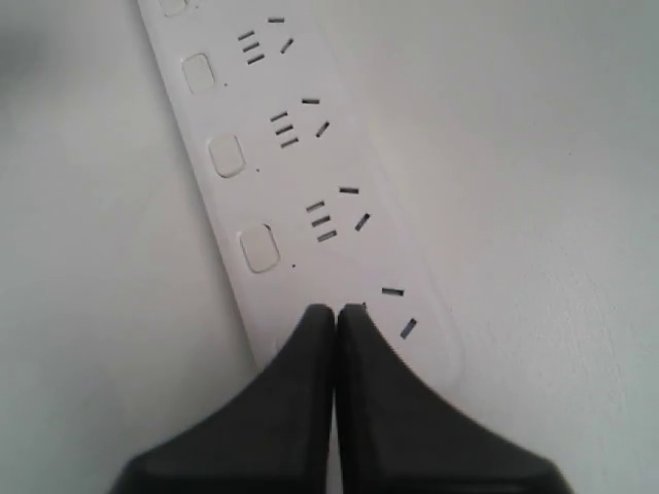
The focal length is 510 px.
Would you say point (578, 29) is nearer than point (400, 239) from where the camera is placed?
No

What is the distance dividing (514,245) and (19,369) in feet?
0.72

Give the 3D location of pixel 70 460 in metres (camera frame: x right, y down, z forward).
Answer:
(-0.107, 0.097, 0.212)

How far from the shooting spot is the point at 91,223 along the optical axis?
0.24 metres

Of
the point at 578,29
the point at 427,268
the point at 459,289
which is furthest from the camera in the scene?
the point at 578,29

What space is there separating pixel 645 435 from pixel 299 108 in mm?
177

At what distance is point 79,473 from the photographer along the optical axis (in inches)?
8.28

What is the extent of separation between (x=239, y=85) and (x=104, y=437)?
158 mm

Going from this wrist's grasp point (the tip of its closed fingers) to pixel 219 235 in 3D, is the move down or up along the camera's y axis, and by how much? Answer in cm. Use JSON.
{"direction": "up", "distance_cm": 3.0}

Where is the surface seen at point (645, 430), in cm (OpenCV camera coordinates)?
(11.3, 7.3, 18.3)

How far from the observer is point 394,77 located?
235 millimetres

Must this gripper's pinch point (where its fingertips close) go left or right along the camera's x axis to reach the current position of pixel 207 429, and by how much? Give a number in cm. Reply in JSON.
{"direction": "left", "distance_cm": 1.7}

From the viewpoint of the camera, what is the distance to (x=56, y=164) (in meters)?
0.25

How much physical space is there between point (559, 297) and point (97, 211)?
0.21 meters

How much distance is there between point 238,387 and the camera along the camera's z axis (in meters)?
0.21

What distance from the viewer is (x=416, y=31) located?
0.24 m

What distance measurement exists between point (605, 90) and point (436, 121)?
7.1 cm

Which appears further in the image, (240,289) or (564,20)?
(564,20)

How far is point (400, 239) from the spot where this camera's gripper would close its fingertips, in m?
0.08

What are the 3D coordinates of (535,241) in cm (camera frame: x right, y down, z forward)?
(8.3, 0.6, 20.6)

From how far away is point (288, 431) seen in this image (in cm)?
6.5

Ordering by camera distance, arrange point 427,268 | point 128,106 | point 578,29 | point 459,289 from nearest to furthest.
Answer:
1. point 427,268
2. point 459,289
3. point 578,29
4. point 128,106

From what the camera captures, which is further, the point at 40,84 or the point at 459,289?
the point at 40,84

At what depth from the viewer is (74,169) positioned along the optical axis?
0.821 feet

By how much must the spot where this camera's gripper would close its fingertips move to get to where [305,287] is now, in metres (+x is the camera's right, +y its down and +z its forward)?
(-0.010, -0.011, 0.068)

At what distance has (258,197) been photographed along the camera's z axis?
0.659 ft

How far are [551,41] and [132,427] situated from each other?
245 millimetres
